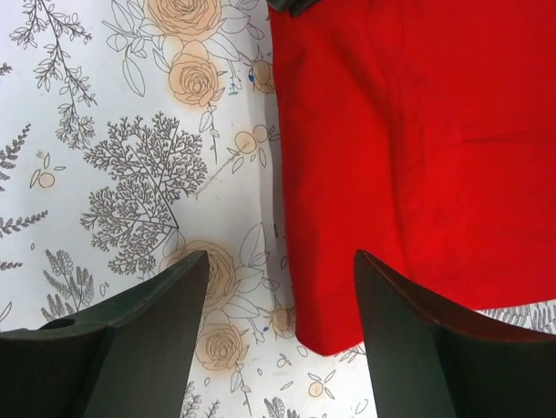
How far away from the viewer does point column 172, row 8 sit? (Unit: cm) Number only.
19.0
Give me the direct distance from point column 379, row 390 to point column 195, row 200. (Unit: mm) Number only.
129
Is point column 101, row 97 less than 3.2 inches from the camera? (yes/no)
no
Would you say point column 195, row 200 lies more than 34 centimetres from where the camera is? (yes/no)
no
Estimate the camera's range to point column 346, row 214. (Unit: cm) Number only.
19.5
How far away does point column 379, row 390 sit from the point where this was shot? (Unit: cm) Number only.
11.0
